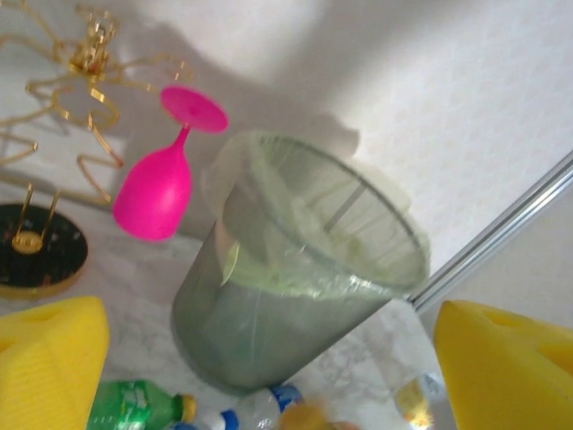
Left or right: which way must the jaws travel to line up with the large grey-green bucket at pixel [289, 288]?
Right.
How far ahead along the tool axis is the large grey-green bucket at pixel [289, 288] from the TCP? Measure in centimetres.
Approx. 22.6 centimetres.
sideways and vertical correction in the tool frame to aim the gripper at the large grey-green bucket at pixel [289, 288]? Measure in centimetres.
Right by 1.7 centimetres and down by 19.9 centimetres.
